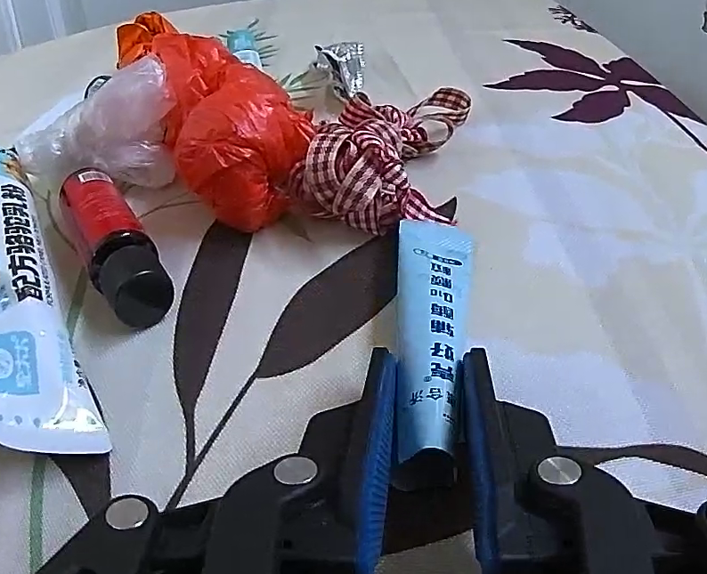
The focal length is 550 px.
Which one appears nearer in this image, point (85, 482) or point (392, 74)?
point (85, 482)

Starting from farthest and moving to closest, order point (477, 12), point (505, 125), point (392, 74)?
point (477, 12) > point (392, 74) > point (505, 125)

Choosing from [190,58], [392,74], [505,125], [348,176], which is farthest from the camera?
[392,74]

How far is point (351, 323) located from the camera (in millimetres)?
149

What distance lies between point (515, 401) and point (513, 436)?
0.035 meters

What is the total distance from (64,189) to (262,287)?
0.086 m

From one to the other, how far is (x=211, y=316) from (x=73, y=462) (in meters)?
0.059

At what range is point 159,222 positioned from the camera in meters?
0.192

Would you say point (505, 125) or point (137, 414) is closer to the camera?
point (137, 414)

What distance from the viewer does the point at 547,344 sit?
136mm

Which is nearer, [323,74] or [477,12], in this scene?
[323,74]

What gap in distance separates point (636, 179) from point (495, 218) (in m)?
0.063

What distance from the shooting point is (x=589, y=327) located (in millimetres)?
139

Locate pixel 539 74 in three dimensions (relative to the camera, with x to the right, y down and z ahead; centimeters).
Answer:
(9.7, -11.2, 26.3)

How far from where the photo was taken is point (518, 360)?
134 mm

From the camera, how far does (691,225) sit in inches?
6.44

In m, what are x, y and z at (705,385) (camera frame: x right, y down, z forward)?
(0.088, 0.028, 0.118)

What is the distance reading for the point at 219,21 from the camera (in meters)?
0.392

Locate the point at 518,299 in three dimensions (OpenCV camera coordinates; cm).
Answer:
(4.6, 0.4, 14.9)

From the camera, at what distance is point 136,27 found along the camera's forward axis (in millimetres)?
282

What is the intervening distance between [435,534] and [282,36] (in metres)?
0.332

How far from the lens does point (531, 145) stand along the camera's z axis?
210mm

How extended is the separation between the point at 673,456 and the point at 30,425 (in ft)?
0.498
